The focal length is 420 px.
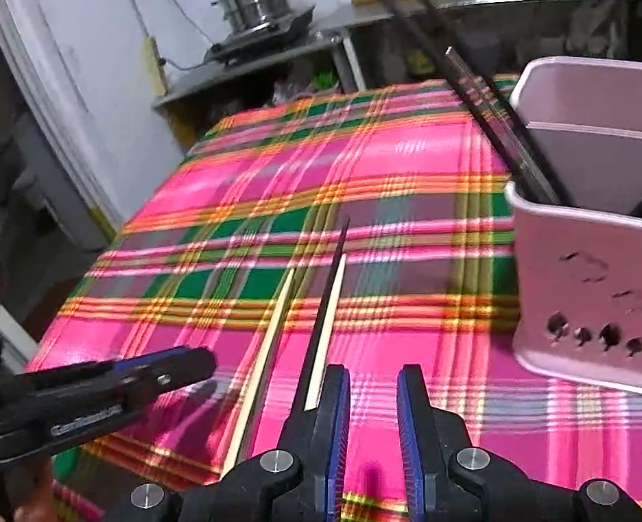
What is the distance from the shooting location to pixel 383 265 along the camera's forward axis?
0.308 meters

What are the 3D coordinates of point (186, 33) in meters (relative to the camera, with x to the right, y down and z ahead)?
(-0.580, -0.935, 1.513)

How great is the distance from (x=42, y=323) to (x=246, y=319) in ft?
6.958

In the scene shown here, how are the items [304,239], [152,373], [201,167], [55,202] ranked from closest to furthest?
[152,373] → [304,239] → [201,167] → [55,202]

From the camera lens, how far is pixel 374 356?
0.828 feet

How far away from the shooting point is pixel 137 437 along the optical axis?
267 millimetres

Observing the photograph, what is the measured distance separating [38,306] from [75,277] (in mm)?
327

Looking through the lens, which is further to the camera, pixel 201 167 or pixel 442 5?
pixel 442 5

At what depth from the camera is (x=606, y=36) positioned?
1094 millimetres

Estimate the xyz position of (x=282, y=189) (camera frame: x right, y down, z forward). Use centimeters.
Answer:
(-4.2, -7.5, 44.5)

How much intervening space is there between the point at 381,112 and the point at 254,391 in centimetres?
40.5

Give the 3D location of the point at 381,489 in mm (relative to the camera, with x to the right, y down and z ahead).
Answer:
(28, 114, 188)

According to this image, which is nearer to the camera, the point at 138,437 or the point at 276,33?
the point at 138,437

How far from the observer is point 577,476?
152 mm

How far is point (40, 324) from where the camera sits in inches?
74.00

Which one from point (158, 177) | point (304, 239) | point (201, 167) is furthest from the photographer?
point (158, 177)

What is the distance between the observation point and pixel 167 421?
0.886 feet

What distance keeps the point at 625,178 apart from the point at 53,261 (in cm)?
285.5

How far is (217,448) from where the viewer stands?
0.792 ft

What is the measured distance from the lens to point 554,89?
18.2 centimetres

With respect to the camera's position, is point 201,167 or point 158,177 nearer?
point 201,167

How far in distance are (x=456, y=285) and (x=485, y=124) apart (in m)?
0.141

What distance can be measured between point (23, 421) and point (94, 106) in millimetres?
1356
